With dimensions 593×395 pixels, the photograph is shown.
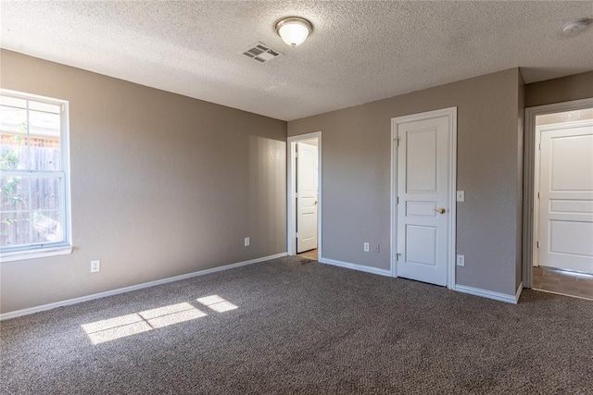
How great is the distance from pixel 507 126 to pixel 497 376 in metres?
2.38

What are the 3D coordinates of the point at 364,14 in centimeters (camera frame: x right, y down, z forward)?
(48, -129, 203)

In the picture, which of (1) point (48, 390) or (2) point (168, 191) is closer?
(1) point (48, 390)

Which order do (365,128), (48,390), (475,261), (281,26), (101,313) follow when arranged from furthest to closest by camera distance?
(365,128), (475,261), (101,313), (281,26), (48,390)

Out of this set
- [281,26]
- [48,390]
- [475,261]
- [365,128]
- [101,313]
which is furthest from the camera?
[365,128]

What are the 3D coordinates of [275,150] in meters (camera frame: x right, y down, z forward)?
(-0.36, -0.81, 4.95)

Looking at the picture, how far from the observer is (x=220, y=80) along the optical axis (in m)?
3.25

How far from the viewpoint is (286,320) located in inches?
101

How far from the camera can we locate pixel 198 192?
3926 mm

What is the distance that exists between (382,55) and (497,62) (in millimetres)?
1158

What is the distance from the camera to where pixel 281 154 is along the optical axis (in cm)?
504

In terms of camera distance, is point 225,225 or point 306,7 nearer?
point 306,7

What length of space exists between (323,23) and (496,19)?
1254mm

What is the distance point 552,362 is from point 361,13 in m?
2.72

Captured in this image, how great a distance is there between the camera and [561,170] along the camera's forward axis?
412 cm

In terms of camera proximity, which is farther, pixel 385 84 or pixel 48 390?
pixel 385 84

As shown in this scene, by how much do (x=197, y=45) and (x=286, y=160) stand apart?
280 cm

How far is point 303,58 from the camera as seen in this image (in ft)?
8.95

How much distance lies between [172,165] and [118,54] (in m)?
1.37

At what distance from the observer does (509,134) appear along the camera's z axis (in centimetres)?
297

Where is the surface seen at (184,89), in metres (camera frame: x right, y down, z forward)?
(-1.37, -1.33, 3.54)

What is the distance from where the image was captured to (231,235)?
4305mm

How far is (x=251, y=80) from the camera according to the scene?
3.28 meters
